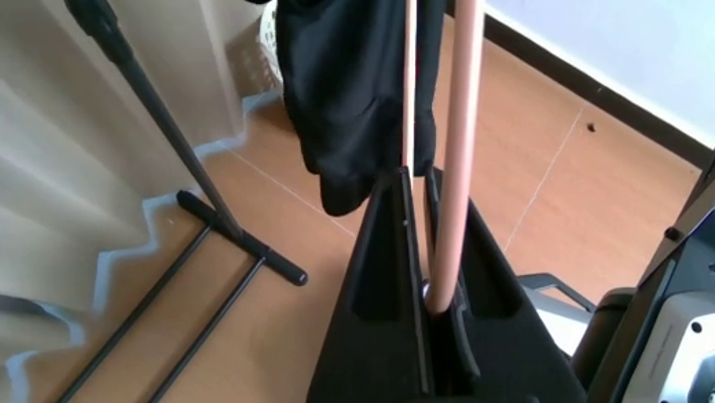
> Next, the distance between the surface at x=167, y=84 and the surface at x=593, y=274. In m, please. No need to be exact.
1.2 m
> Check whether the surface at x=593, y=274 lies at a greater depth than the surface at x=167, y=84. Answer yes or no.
Yes
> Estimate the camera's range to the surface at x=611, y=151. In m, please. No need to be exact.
1.3 m
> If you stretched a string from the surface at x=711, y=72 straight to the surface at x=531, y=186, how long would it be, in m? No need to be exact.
0.5 m
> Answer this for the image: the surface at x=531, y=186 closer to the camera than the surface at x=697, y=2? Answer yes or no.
No
